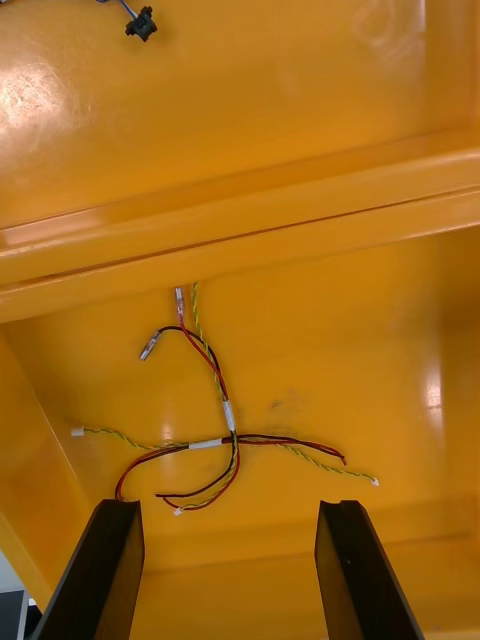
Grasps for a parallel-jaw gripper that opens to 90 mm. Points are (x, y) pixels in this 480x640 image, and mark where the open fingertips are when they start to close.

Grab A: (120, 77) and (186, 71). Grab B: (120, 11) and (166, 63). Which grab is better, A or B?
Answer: B

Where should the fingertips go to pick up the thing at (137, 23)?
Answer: [[122, 2], [172, 62]]

